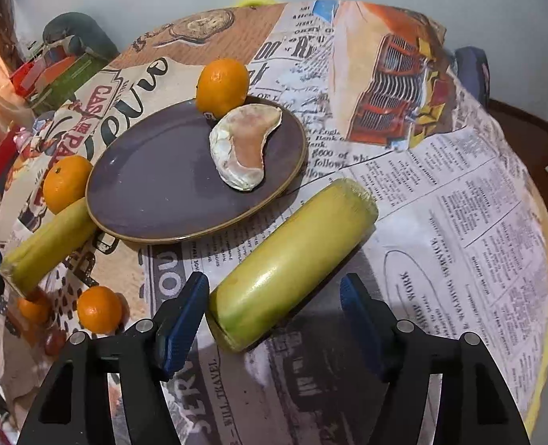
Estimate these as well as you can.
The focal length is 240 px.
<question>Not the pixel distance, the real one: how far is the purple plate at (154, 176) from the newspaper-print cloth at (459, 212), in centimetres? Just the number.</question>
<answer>24.2</answer>
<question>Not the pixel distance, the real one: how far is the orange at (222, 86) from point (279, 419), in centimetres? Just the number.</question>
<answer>24.7</answer>
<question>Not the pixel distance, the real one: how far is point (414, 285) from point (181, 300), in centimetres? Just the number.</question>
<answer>12.4</answer>
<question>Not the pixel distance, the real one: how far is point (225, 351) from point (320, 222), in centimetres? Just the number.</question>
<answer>8.9</answer>
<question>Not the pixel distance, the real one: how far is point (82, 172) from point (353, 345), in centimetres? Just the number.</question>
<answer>25.9</answer>
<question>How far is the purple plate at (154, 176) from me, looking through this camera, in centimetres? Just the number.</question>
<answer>19.1</answer>
